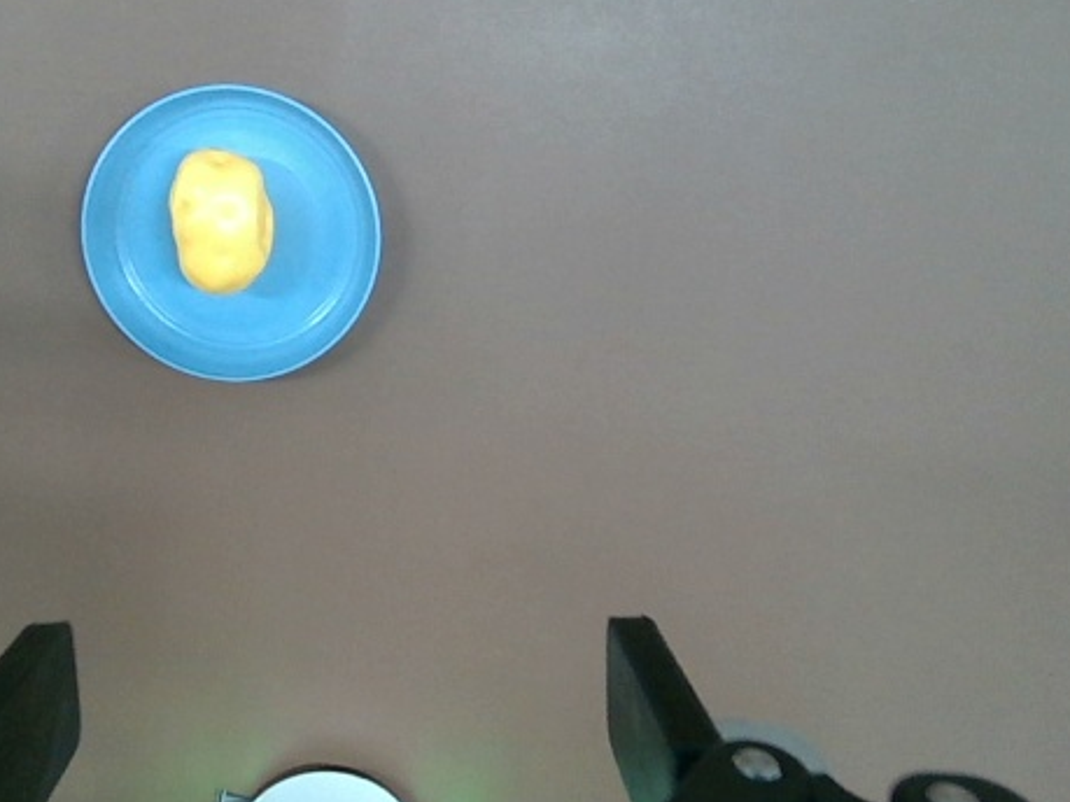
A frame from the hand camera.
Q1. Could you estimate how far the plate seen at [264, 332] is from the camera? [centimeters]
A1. 62.2 cm

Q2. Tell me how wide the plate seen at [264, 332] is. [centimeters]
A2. 19.6 cm

